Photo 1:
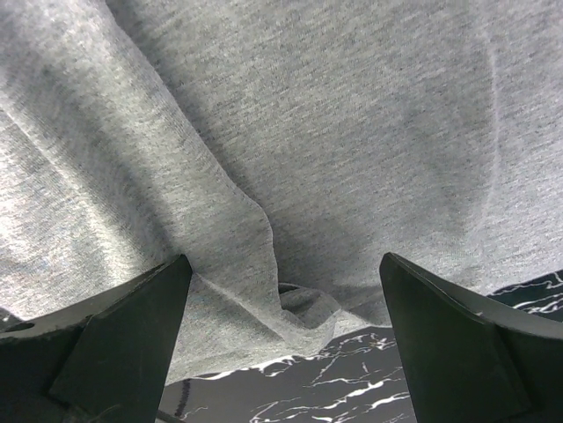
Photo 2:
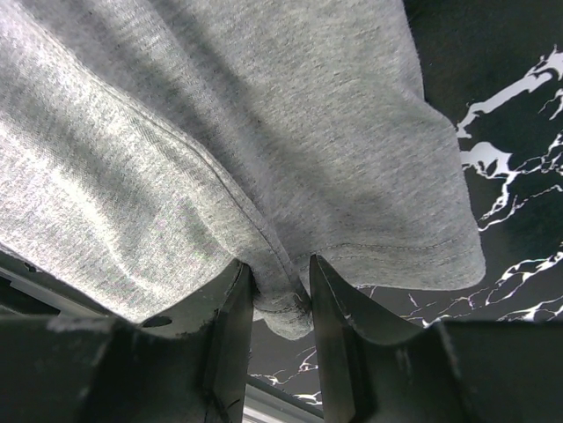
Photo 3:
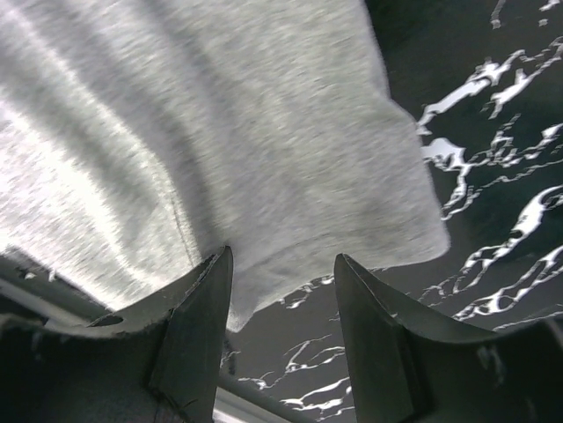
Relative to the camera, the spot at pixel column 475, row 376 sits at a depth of five centimetres.
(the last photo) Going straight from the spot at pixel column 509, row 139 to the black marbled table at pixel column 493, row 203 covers four centimetres.
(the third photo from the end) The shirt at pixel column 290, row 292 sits sixteen centimetres from the camera.
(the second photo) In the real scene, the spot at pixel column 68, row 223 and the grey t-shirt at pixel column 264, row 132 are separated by ten centimetres, point to point.
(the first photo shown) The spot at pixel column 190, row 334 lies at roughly sixteen centimetres from the camera.
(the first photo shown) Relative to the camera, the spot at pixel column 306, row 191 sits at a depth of thirteen centimetres.
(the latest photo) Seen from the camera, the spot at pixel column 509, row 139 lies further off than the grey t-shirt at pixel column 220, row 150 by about three centimetres.
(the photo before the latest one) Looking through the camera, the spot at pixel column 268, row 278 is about fourteen centimetres away.
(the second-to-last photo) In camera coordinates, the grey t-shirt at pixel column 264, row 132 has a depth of thirteen centimetres.
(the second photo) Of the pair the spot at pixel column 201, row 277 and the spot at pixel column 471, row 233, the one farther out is the spot at pixel column 201, row 277.
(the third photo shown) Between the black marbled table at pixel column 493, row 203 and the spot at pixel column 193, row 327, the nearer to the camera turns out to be the spot at pixel column 193, row 327.
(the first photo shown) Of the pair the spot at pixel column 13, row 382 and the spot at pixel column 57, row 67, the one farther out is the spot at pixel column 57, row 67.
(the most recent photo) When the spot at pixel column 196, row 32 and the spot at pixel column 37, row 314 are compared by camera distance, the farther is the spot at pixel column 37, row 314.
